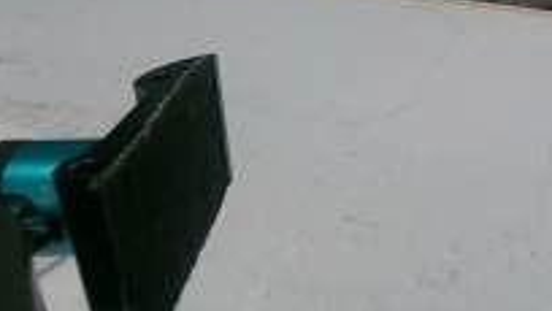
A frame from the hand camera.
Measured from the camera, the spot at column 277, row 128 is 11 inches away.
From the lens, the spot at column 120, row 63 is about 14 inches away.
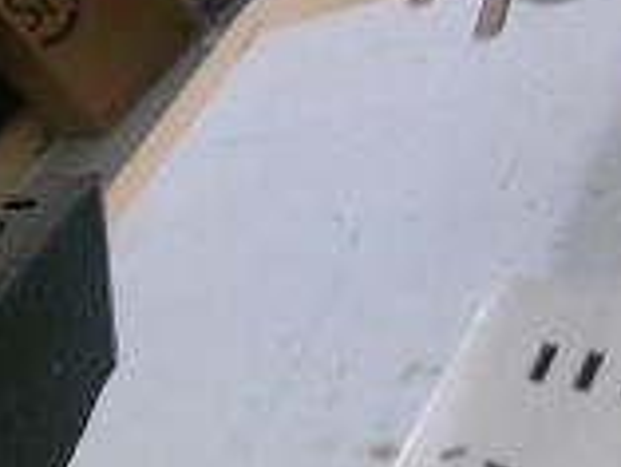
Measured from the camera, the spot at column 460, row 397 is 10 inches away.
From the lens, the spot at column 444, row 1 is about 19 inches away.
